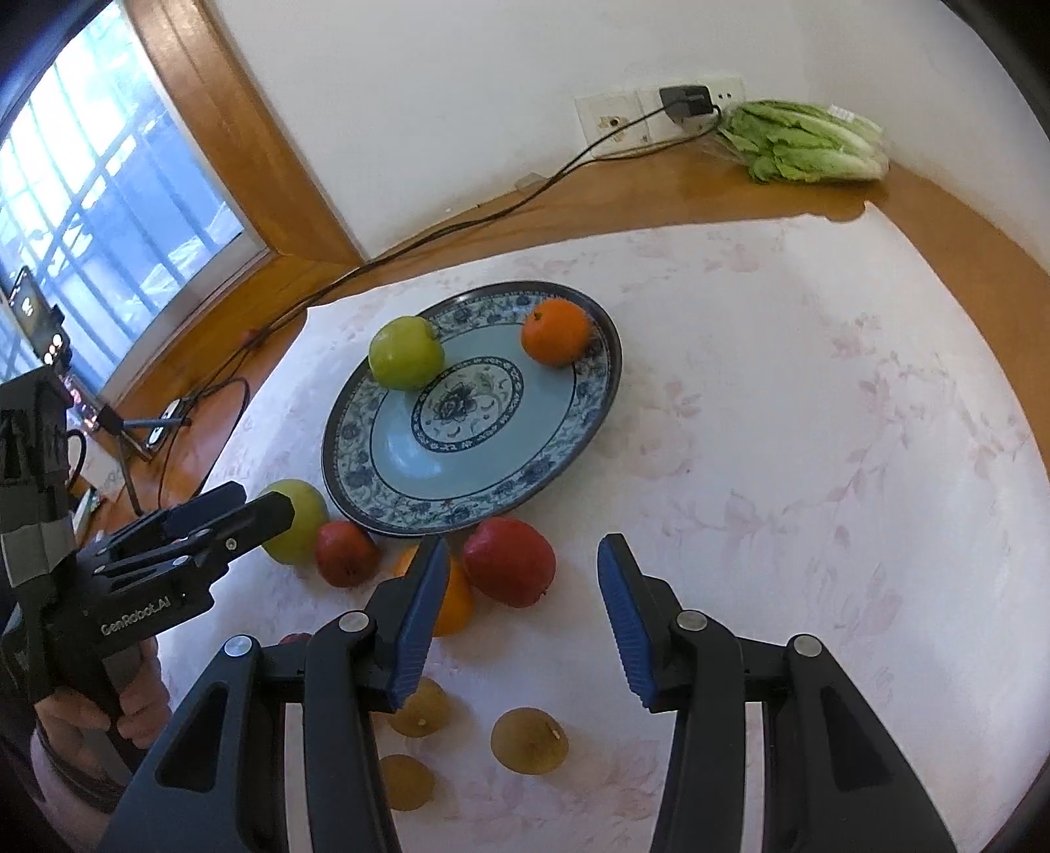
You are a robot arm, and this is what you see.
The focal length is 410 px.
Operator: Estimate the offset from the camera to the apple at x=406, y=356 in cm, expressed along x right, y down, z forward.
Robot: (-6.7, -4.7, 21.6)
